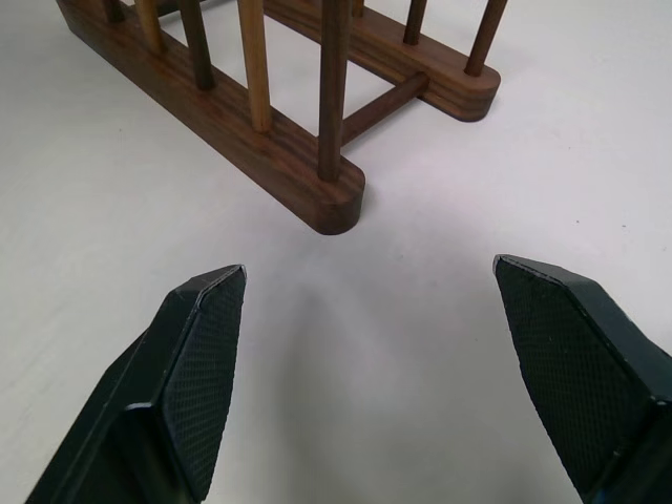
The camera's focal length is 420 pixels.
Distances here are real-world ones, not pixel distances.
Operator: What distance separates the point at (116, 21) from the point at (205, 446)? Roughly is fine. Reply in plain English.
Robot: I get 22 centimetres.
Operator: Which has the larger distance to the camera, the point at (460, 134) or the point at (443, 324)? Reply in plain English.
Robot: My answer is the point at (460, 134).
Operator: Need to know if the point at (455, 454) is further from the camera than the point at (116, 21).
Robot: no
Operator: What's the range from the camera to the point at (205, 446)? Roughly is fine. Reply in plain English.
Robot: I'd say 7 centimetres.
